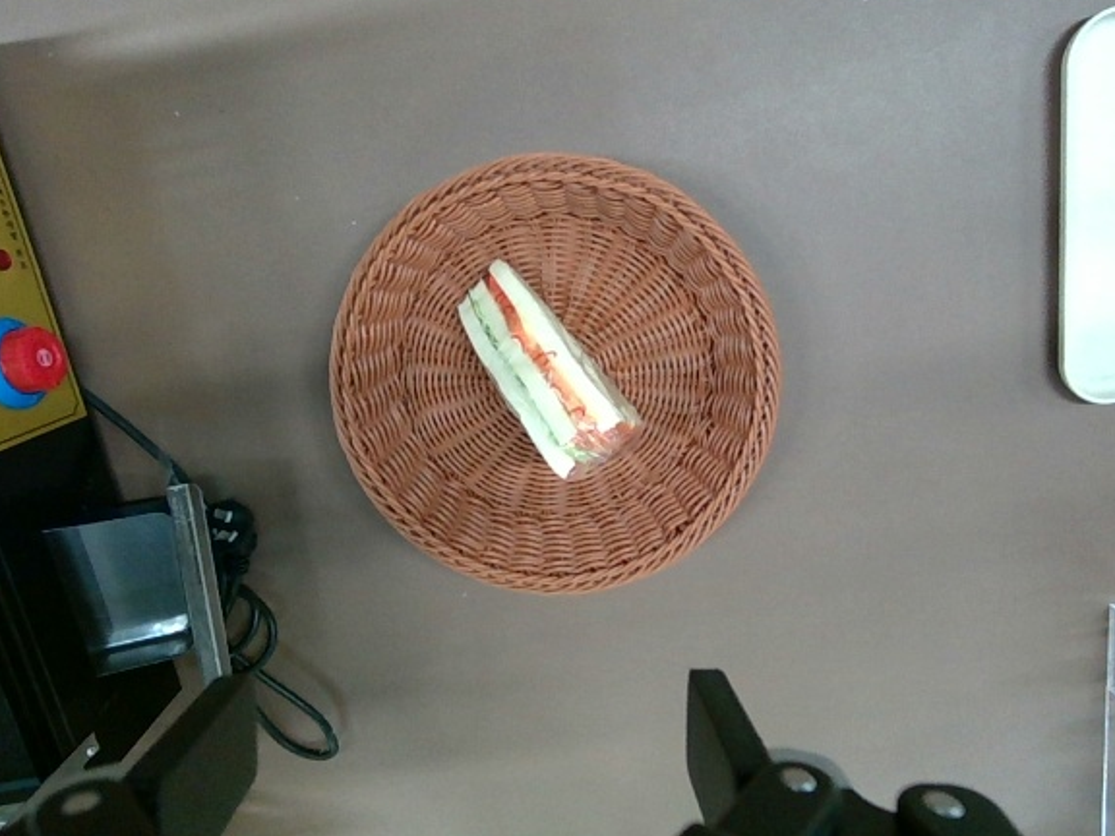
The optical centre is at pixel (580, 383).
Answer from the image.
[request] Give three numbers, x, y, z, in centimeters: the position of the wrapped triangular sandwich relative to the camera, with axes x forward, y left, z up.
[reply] (46.1, 2.1, 0.7)
